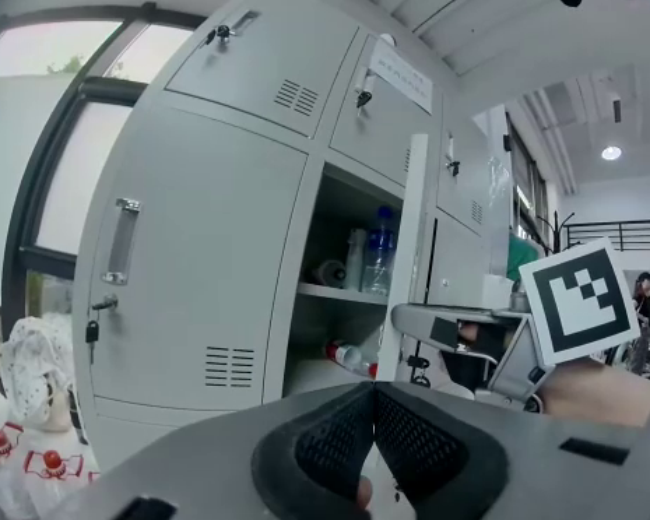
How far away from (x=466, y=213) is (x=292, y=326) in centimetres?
64.1

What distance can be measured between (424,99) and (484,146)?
0.354 meters

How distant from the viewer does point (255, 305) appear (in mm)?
302

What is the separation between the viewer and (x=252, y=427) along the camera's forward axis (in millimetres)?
60

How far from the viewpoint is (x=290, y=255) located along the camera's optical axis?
0.326m

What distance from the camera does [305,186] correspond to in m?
0.340

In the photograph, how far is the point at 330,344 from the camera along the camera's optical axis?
1.934 feet

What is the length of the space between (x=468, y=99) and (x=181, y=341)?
1989 millimetres

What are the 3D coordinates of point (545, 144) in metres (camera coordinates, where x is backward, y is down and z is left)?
(-2.743, -2.712, -4.568)

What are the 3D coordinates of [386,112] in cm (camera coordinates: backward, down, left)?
(-41.8, -34.0, -12.5)

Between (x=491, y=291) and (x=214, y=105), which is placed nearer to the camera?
(x=214, y=105)

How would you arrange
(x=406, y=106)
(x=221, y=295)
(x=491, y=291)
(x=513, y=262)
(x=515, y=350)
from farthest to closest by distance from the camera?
1. (x=513, y=262)
2. (x=491, y=291)
3. (x=406, y=106)
4. (x=221, y=295)
5. (x=515, y=350)

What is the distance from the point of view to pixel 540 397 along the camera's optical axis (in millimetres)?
80

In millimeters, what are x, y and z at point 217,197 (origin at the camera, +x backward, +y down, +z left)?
(-288, -87, 152)

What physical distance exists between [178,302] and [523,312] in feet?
1.191

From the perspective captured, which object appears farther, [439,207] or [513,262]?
[513,262]

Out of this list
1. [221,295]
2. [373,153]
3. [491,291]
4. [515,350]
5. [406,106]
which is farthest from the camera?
[491,291]

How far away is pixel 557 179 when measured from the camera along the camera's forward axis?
330.0cm

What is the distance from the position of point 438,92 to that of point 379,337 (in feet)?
2.497

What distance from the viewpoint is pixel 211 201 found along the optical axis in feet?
0.936

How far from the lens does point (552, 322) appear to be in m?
0.073

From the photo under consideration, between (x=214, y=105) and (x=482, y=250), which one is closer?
(x=214, y=105)

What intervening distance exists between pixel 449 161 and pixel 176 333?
2.314 feet
